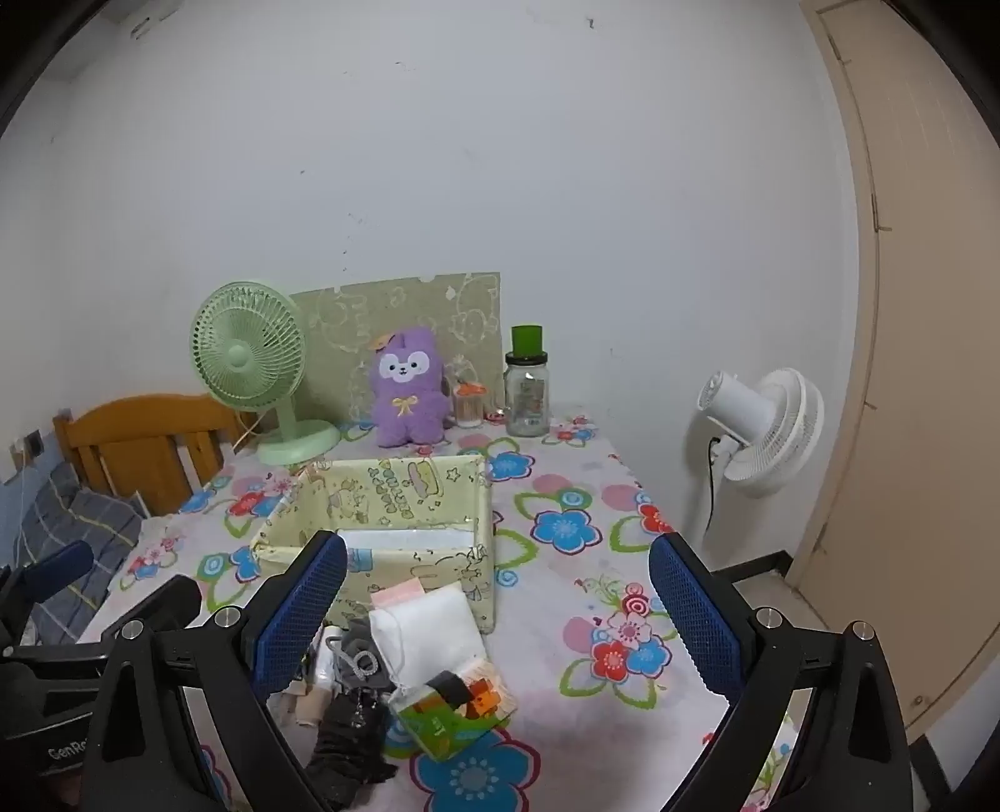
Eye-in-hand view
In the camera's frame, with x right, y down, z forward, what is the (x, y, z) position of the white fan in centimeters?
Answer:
[54.5, -0.6, 62.1]
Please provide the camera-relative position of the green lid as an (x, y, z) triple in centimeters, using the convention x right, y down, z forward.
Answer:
[4.6, -14.7, 61.1]
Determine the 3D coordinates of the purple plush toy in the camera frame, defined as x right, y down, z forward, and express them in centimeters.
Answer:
[-14.4, -2.9, 63.6]
